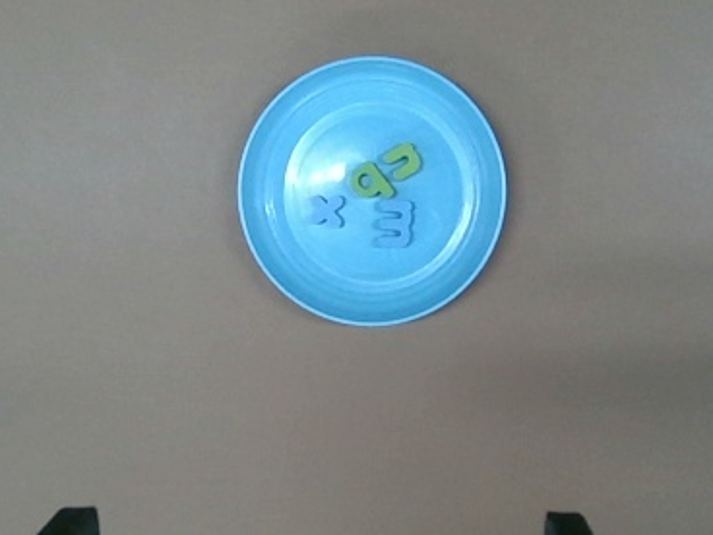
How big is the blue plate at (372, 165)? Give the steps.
Physical size ≈ 19.8 cm
Opposite edges: (372, 57), (372, 324)
Size in the image = 324 - 57 = 267 px
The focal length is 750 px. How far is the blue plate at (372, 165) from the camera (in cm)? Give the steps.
Depth = focal length × physical size / size in the image = 750 × 19.8 / 267 = 55.6 cm
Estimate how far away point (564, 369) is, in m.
0.585
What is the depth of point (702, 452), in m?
0.586
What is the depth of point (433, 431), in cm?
59.4
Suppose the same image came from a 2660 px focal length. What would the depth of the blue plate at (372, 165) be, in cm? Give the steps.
Depth = focal length × physical size / size in the image = 2660 × 19.8 / 267 = 197.3 cm
